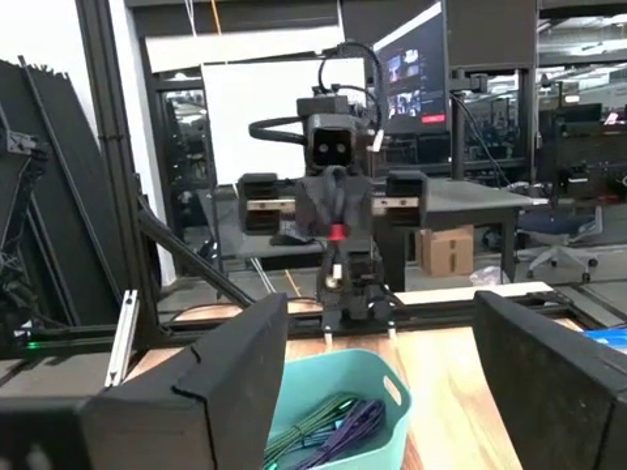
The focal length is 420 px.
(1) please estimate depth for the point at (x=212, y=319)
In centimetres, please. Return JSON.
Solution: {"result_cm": 78.5}
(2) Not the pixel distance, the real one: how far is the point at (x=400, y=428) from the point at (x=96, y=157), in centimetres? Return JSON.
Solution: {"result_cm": 330.9}
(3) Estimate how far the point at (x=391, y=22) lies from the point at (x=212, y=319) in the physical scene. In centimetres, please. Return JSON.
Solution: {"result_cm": 300.2}
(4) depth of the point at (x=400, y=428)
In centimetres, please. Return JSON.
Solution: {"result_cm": 37.7}
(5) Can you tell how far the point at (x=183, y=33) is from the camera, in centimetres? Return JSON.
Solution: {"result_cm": 338.5}
